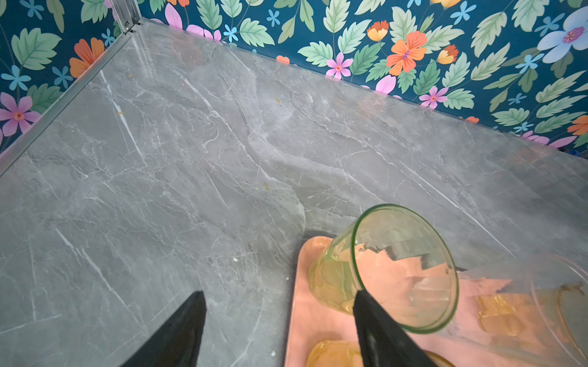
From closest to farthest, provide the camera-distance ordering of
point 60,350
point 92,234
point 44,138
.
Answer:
1. point 60,350
2. point 92,234
3. point 44,138

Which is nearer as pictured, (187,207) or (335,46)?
(187,207)

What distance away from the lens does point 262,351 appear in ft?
0.741

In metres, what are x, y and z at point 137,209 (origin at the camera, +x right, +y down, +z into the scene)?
(-0.186, 0.029, 0.266)

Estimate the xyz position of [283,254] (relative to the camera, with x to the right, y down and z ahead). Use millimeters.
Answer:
(2, 87, 276)

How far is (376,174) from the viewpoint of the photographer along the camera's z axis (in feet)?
1.211

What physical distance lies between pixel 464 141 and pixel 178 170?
0.591 meters

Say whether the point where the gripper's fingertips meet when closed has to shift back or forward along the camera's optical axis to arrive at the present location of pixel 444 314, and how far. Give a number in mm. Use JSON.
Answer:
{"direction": "forward", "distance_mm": 45}

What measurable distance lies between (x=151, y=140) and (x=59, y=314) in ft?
0.710

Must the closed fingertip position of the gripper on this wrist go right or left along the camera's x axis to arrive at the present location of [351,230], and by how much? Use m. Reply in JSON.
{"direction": "right", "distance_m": 0.053}

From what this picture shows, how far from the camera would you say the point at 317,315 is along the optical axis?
0.817ft

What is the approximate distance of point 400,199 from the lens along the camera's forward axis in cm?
35.6

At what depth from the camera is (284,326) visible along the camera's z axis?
24.0cm

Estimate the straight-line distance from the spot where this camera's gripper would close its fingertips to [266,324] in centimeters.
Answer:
17.5

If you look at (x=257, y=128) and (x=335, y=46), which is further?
(x=335, y=46)

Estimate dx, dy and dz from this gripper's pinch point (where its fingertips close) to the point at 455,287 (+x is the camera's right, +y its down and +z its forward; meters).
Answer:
(0.125, 0.017, 0.052)

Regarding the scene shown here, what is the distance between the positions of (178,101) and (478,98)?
0.664 metres

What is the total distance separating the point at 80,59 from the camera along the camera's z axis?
0.395 m

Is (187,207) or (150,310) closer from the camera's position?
(150,310)

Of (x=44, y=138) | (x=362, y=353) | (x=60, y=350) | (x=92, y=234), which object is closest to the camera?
(x=362, y=353)

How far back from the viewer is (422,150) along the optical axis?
0.424m

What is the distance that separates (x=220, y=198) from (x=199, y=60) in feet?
0.946

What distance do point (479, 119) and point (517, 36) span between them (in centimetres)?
18.9

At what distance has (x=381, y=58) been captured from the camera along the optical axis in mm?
455

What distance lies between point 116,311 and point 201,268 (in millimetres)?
89

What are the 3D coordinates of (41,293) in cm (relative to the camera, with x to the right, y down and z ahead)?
(-24.9, 10.4, 21.2)

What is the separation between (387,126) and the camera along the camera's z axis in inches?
17.11
